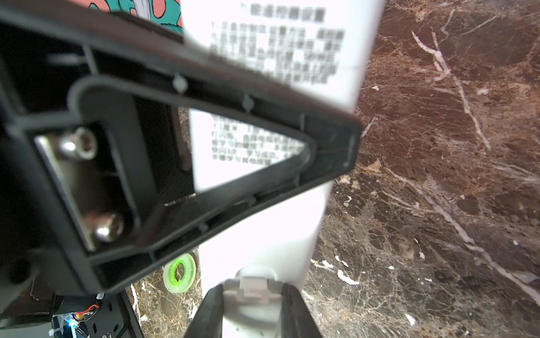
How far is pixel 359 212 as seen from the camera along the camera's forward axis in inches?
10.22

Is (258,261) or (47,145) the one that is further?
(258,261)

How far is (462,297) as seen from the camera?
20.5cm

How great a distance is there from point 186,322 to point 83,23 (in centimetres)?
34.3

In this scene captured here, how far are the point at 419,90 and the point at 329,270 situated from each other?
8.82 inches

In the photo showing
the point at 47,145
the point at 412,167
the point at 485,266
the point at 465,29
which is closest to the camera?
the point at 47,145

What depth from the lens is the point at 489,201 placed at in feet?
0.728

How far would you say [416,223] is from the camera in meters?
0.236

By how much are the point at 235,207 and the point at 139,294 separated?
0.377 m

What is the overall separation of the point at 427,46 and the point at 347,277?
0.281 meters

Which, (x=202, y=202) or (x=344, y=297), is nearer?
(x=202, y=202)

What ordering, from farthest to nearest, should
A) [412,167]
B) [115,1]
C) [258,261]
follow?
[115,1] → [412,167] → [258,261]

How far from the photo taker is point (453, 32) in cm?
29.1

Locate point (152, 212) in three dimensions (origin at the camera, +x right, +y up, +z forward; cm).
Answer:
(-3.5, -1.2, 6.3)

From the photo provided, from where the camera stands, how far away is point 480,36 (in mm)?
278

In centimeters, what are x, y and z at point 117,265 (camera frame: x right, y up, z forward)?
(-4.3, -2.5, 5.9)

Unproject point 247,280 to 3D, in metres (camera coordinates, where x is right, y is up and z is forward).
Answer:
(-0.009, -0.042, 0.087)

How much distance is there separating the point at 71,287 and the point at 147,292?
34.5 centimetres

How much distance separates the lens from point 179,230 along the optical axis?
2.37 inches

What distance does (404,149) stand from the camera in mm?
265

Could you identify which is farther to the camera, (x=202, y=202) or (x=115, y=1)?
(x=115, y=1)

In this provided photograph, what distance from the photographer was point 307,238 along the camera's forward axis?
0.272 ft

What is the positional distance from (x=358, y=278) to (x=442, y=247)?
8.1 cm
